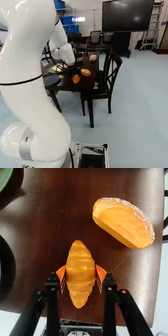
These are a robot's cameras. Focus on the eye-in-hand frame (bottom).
Is the spot at (63, 188) more distant from the camera than 30 centimeters? -> no
Please tell me the depth of the dark wooden worktop located at (46, 231) as seen from the camera. Measure in cm. Digits only. -> 20.5
Let me know whether the spot at (30, 210) is farther from the camera than 10 centimeters. -> yes
Estimate depth: the spot at (154, 213). Measure in cm. Digits only. -> 21.7
Need the closer of the spot at (88, 287) and the spot at (58, 189) to the camera. -> spot at (88, 287)
Is distance camera to the spot at (39, 232) smaller than 41 centimeters? -> yes
Distance from the spot at (163, 175) to the dark wooden worktop located at (46, 231) (cm)? Digits only. -> 34.3
How far away does the spot at (163, 175) sit from the point where this was shot (cm)? Digits only. -> 22.7
